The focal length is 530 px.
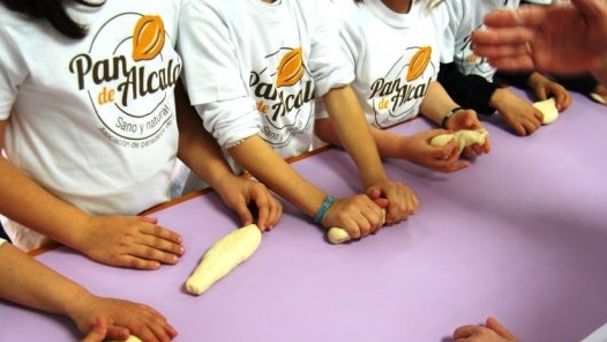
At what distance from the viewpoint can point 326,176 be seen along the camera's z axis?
0.88 m

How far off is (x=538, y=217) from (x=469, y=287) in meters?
0.22

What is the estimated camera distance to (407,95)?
3.35 feet

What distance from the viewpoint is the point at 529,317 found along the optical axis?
644mm

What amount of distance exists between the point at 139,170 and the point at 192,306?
0.23m

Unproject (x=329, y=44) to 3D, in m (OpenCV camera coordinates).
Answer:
(0.04, -0.21, 0.87)

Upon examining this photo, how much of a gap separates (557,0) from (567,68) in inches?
27.1

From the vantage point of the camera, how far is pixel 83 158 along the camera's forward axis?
69 cm

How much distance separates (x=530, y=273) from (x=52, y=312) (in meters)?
0.60

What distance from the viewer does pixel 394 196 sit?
0.78 metres

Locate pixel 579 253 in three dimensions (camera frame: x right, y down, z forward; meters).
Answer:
(0.40, 0.12, 0.75)

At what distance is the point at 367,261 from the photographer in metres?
0.70

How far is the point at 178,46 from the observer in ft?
2.50

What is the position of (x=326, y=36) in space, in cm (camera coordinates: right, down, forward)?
(4, -22, 87)

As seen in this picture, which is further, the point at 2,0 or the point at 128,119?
the point at 128,119

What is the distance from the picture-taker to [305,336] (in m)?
0.59

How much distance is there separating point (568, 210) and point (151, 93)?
25.9 inches

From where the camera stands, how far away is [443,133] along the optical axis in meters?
0.95

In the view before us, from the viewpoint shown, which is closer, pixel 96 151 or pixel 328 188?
pixel 96 151

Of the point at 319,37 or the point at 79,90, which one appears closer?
the point at 79,90

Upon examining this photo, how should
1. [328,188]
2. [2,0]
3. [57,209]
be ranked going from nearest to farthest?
1. [2,0]
2. [57,209]
3. [328,188]

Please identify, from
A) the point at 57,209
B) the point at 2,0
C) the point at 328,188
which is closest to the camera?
the point at 2,0

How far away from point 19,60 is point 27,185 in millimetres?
161
